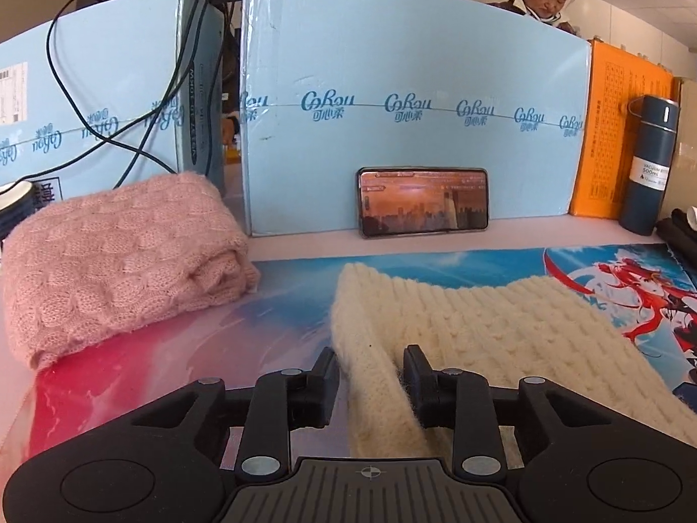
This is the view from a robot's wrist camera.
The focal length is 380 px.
would the phone at (x=421, y=201) be more than 5 cm across
True or false? true
Range to the dark bottle at (x=648, y=164) in cm? 44.9 cm or so.
Not the pixel distance, the real one: how far is the printed mat at (x=673, y=311) from the folded pink knit at (x=119, y=265) in cm? Around 47.5 cm, point to point.
The dark bottle at (x=648, y=164) from the orange box at (x=614, y=127), distance in cm? Close to 8.3 cm.
